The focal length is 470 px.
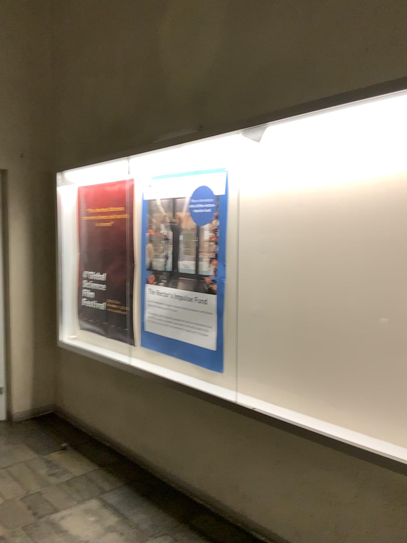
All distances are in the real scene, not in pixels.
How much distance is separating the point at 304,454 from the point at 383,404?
1.79 feet

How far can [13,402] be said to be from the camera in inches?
165

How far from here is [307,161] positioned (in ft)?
7.16

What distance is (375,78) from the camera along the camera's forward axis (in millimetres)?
1946

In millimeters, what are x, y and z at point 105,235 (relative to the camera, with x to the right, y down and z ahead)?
(-744, -271, 3545)

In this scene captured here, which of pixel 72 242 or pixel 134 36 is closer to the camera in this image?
pixel 134 36

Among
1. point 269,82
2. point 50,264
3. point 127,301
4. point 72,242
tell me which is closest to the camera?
point 269,82

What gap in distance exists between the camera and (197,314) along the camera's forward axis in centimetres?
278

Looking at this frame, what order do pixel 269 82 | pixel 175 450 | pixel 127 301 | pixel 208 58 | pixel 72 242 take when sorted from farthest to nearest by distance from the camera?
pixel 72 242, pixel 127 301, pixel 175 450, pixel 208 58, pixel 269 82

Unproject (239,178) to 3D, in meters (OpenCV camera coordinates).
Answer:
(0.19, -0.50, 2.50)

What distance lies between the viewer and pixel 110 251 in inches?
138

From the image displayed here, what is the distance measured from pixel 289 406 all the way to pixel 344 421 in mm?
302

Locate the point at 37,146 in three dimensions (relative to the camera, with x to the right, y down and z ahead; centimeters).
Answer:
(-147, -111, 412)

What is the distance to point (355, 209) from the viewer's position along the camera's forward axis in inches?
79.1

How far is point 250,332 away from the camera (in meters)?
2.50

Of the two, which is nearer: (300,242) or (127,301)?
(300,242)

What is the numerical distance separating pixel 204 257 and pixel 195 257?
0.07 m

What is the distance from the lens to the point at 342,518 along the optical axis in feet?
7.05

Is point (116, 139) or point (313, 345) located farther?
point (116, 139)

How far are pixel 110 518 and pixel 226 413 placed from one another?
35.7 inches

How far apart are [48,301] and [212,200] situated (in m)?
2.28

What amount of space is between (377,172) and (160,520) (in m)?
2.22

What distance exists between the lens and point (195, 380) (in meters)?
2.76
